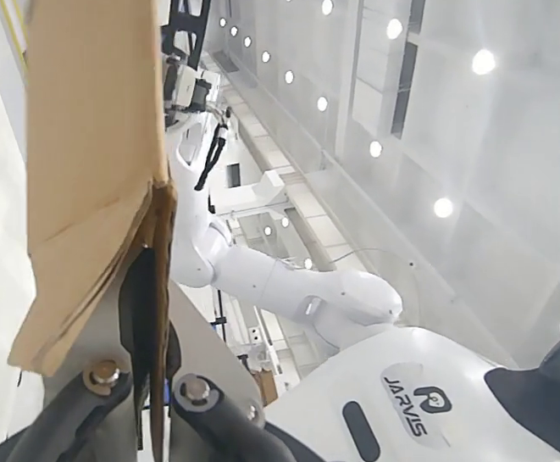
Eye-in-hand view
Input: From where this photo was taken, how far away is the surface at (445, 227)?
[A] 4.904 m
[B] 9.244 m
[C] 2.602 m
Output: A
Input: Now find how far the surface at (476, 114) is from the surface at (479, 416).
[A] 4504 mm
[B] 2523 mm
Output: A
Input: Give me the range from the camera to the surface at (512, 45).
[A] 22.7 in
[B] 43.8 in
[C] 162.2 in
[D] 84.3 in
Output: C
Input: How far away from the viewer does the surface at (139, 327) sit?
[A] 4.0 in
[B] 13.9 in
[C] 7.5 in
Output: A
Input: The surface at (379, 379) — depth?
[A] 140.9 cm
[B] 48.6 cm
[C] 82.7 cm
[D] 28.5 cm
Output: B
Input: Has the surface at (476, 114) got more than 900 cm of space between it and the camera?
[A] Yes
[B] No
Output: B
